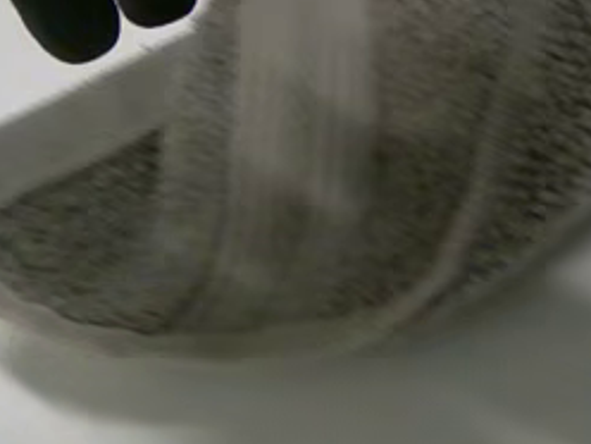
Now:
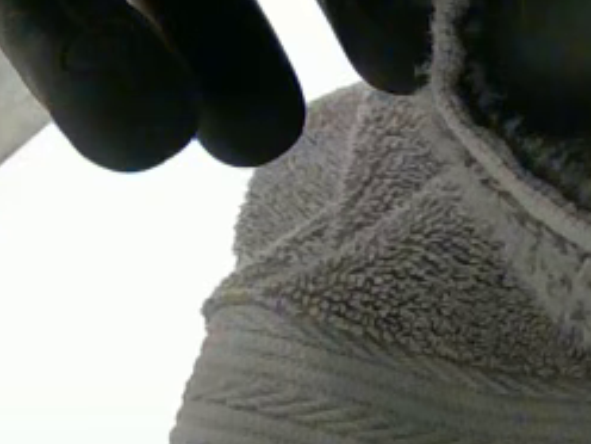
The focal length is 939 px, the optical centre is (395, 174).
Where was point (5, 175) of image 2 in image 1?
out of view
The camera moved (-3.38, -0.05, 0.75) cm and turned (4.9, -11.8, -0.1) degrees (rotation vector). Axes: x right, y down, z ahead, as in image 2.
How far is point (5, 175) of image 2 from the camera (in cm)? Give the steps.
In image 1: out of view, so can't triangulate
Depth: about 64.1 cm
